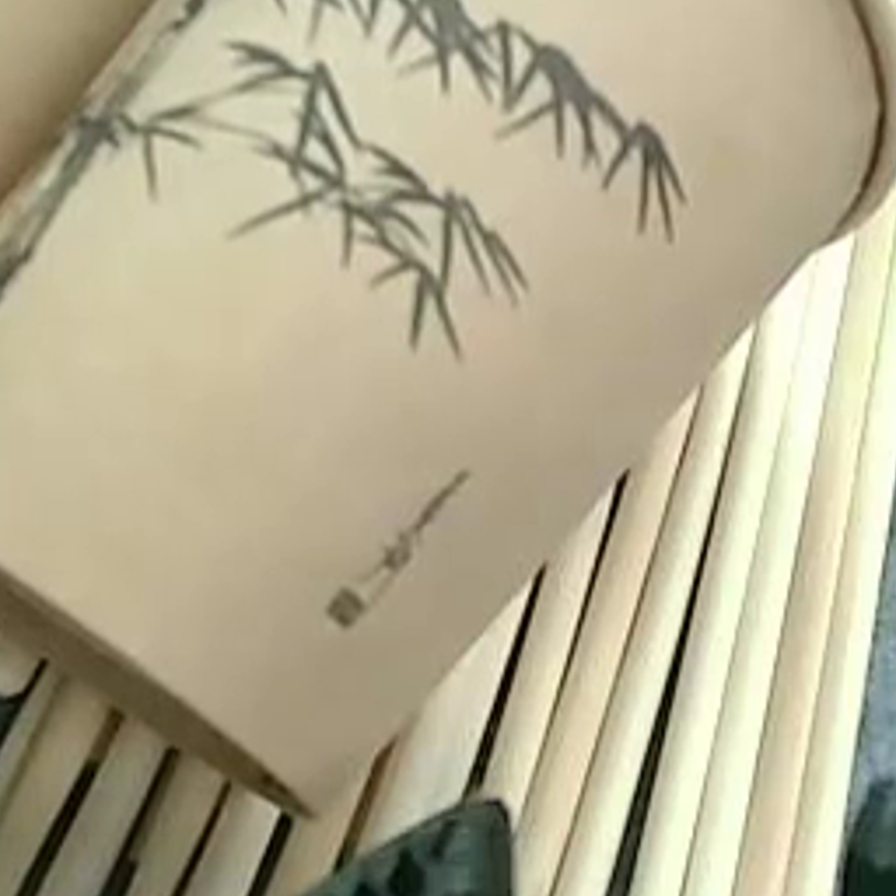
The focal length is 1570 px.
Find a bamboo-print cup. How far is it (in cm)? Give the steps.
Location: (519, 71)
Edges: (137, 35), (665, 416)
Size in the image = √((665 - 137)² + (416 - 35)²) = 651 px
Actual size ≈ 5.6 cm
Distance = focal length · actual size / size in the image = 1570 · 5.6 / 651 = 13.5 cm
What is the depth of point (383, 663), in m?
0.13
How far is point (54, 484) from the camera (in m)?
0.12
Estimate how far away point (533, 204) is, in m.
0.13
